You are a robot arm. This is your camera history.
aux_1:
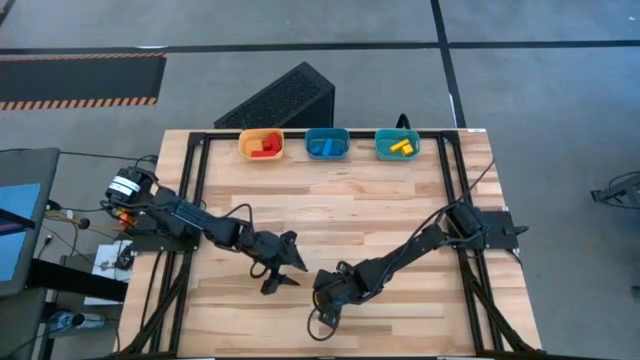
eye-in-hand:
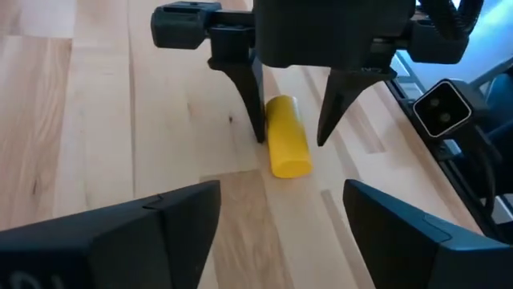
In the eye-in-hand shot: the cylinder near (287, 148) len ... 6.9 cm.
